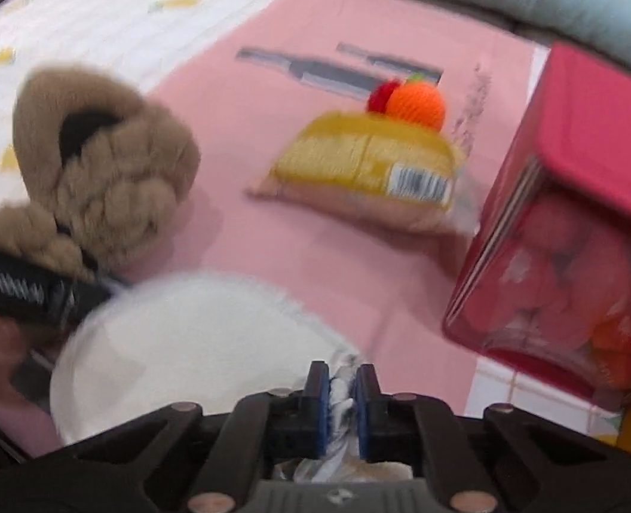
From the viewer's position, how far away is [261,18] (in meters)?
0.431

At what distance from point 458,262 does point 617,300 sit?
0.105m

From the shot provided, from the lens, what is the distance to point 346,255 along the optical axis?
0.816 ft

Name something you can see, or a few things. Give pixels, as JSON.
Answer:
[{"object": "white fluffy slipper", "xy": [190, 345]}]

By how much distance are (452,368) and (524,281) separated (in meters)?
0.062

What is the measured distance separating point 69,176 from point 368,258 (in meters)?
0.161

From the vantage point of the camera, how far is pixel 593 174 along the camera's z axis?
125 mm

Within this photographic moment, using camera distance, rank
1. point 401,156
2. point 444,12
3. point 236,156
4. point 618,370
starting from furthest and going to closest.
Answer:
point 444,12
point 236,156
point 401,156
point 618,370

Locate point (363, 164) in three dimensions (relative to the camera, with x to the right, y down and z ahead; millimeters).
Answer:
(25, -49, 236)

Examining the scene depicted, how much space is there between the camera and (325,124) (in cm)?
26.2

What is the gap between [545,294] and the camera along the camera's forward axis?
0.172 m

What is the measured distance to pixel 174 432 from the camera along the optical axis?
7.8 centimetres

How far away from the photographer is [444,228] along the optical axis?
0.220 metres

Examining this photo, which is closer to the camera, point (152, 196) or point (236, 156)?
point (152, 196)

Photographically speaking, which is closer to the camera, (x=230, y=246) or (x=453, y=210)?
(x=453, y=210)

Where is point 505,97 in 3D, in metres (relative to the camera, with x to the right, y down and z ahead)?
(0.172, -0.148, 0.368)

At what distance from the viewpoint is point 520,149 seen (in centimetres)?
17.0

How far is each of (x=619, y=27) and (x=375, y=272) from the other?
1.705ft
